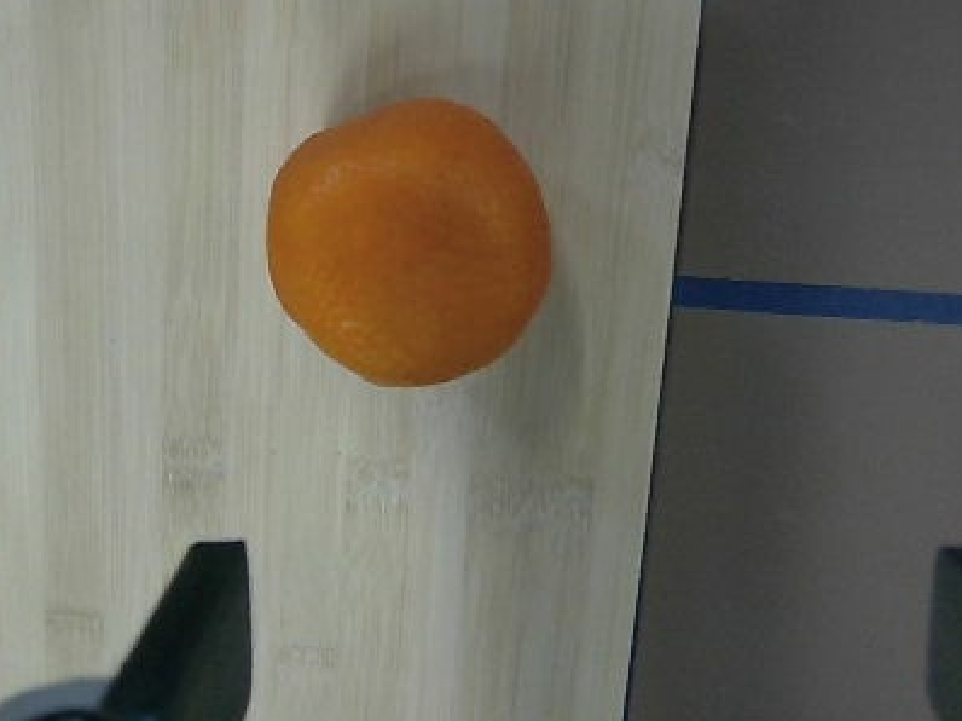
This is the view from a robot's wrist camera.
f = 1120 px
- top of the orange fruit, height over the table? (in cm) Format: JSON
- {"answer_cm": 5.5}
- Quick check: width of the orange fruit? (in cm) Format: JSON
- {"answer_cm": 6.4}
